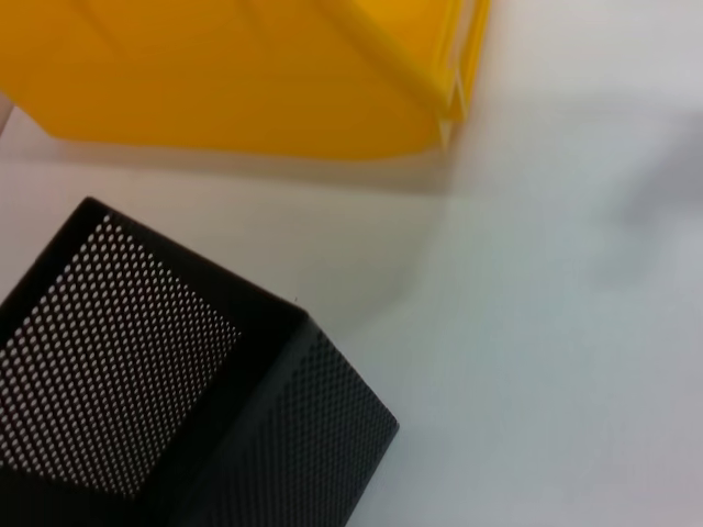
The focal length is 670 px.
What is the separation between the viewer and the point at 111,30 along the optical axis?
23.5 cm

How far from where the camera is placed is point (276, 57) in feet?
0.741

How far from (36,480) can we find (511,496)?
0.144 meters

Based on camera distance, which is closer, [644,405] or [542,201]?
[644,405]

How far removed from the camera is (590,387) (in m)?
0.228

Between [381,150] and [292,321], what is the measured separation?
143 millimetres

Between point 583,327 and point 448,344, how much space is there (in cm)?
4.7

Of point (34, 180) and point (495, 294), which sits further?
point (34, 180)

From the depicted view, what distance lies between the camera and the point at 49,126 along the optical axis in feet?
1.062

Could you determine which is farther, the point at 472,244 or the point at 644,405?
the point at 472,244

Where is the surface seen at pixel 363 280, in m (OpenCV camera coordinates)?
(0.007, 0.006, 0.266)

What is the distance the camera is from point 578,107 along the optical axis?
27.7 centimetres

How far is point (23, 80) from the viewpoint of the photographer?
0.285 m

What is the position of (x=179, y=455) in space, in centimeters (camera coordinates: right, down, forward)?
(-5.9, 6.7, 24.0)

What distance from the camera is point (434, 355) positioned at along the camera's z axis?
245 millimetres

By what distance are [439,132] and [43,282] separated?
0.142 meters

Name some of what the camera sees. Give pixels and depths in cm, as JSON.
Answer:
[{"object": "pen holder", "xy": [165, 406], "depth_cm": 23.1}]

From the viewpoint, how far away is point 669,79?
0.894 ft
